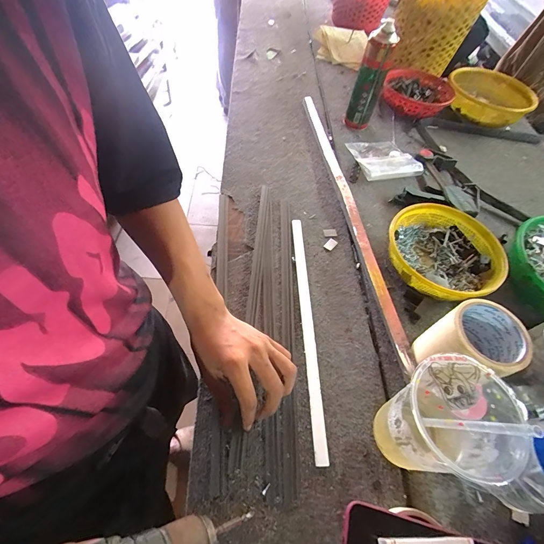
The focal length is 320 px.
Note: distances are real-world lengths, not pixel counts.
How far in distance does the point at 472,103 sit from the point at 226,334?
32.95 inches

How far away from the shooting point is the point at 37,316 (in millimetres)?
213

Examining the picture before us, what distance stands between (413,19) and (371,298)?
84.2cm

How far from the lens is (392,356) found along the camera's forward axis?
1.531 feet

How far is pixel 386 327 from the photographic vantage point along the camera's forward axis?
0.491m

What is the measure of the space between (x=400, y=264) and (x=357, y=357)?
0.166m

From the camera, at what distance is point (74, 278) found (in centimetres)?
22.7

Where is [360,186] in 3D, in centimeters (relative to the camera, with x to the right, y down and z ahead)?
(19.1, -18.3, 67.7)

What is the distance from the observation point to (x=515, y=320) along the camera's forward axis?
39.2 cm

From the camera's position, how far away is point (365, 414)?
16.51 inches

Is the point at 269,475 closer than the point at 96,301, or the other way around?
the point at 96,301

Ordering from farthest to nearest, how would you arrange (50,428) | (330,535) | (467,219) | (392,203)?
(392,203) → (467,219) → (330,535) → (50,428)

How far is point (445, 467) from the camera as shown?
308 mm

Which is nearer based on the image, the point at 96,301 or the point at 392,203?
the point at 96,301

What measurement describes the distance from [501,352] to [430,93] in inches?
29.77

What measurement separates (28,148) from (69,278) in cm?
8.6

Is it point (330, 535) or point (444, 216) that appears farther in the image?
point (444, 216)

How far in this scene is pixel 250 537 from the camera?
1.127ft

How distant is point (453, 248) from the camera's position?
0.556 metres

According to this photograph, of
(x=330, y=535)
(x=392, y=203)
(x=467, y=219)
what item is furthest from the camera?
(x=392, y=203)

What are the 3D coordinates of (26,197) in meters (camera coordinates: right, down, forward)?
(-0.143, -0.043, 0.184)

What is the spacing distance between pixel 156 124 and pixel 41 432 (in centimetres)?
31.6

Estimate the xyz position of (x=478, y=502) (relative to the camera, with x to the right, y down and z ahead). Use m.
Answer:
(0.247, 0.275, 0.377)
